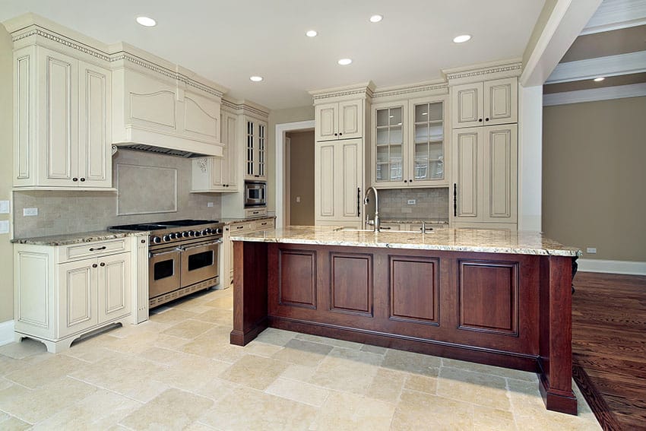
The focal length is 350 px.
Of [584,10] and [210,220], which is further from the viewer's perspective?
[210,220]

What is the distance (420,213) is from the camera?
16.4 feet

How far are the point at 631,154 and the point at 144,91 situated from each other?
6.65 meters

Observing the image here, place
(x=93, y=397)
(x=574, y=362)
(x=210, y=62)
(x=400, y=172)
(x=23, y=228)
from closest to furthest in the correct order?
(x=93, y=397) → (x=574, y=362) → (x=23, y=228) → (x=210, y=62) → (x=400, y=172)

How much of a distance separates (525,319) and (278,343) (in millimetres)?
1832

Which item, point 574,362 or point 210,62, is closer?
point 574,362

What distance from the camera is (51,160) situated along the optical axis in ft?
9.52

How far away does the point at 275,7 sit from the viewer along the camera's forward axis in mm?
2787

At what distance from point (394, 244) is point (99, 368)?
2.25 metres

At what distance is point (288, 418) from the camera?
6.15 feet

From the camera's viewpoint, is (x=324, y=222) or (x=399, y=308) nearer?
(x=399, y=308)

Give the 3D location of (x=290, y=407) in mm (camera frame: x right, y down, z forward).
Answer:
(-185, 1096, 1977)

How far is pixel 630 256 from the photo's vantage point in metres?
5.23

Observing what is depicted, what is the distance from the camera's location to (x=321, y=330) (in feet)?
9.62

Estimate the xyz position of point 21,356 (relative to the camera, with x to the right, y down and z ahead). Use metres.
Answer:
(-2.31, 1.08, 2.64)

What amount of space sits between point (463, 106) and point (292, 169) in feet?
14.8

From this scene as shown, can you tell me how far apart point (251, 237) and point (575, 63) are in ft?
15.1

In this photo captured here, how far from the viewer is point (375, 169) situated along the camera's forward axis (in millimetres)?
4977

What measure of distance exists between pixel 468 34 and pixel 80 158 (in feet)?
12.4

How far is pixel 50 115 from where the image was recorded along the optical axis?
2.90 m

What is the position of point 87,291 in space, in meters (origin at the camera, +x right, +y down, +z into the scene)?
(-1.99, 0.64, 2.92)

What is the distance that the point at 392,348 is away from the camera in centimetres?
271

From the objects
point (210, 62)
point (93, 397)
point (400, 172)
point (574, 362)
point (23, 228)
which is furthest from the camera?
point (400, 172)
